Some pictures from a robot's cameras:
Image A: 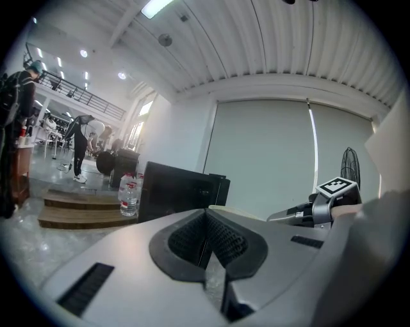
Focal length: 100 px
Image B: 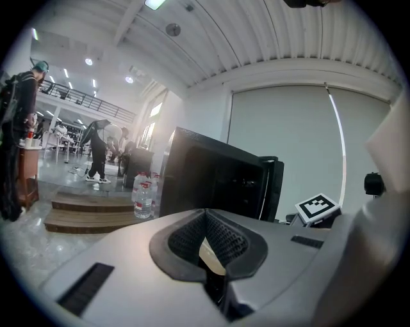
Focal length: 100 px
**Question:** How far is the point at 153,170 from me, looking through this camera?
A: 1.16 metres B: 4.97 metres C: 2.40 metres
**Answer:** C

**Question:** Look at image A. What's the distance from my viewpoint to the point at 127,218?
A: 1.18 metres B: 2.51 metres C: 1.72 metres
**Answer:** A

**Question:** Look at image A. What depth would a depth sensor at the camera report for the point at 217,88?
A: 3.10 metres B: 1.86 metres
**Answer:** B

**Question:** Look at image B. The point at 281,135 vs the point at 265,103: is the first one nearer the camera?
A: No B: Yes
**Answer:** B

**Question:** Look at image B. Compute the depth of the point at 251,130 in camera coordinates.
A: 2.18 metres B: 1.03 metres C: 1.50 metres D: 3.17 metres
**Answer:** C

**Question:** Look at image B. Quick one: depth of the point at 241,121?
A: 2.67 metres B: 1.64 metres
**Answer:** B

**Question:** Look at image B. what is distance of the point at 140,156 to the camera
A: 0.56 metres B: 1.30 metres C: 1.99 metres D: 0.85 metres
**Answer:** C

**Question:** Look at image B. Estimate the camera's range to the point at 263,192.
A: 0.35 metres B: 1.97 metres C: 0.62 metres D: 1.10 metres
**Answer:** A

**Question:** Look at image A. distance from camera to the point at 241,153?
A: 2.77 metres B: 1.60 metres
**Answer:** B

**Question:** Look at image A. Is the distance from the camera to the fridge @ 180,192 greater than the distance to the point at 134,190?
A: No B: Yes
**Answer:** A

